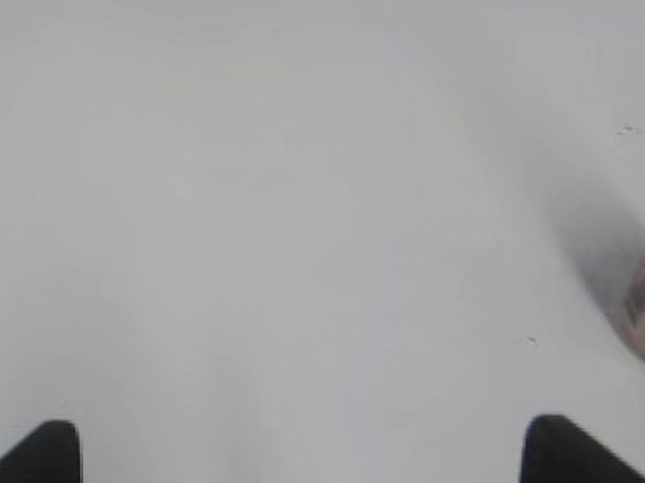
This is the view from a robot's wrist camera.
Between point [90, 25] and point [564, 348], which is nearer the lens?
point [564, 348]
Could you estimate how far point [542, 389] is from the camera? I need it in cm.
35.1 cm
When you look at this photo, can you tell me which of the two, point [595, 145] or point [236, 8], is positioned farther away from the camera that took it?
point [236, 8]
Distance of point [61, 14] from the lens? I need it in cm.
54.5 cm
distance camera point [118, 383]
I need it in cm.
35.2 cm
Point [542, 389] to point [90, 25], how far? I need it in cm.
38.7 cm
